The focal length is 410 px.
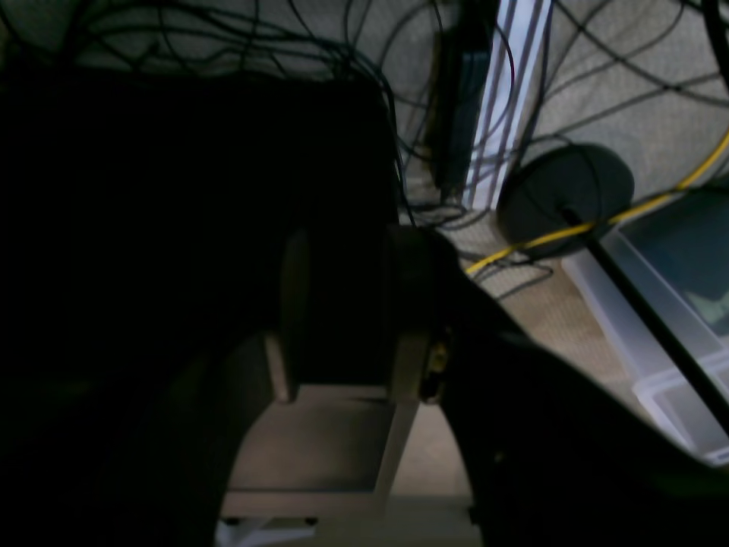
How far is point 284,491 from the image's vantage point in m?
0.334

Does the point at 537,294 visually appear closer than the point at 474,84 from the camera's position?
No

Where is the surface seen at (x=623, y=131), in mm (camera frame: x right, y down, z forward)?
(398, -219, 642)

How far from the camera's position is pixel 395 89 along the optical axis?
0.578m

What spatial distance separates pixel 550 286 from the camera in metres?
0.810

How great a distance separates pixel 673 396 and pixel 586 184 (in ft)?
1.109

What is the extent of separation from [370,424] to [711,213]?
0.807 m

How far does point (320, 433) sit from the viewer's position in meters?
0.272

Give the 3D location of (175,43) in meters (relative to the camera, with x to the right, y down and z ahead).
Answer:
(-0.249, -0.303, 0.540)

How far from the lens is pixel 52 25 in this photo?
1.718 ft

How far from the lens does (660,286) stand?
677mm

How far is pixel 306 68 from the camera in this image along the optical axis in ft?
1.845

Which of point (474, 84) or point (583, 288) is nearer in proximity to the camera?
point (474, 84)

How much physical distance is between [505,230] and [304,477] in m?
0.548

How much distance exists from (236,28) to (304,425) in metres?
0.509

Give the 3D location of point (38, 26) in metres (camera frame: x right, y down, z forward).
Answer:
(-0.424, -0.321, 0.524)

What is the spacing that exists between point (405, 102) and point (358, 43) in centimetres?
10.0

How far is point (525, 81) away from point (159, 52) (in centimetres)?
49.1

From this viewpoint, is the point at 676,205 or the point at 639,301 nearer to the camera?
the point at 639,301

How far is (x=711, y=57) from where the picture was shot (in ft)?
1.896

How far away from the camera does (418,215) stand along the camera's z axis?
0.698 meters
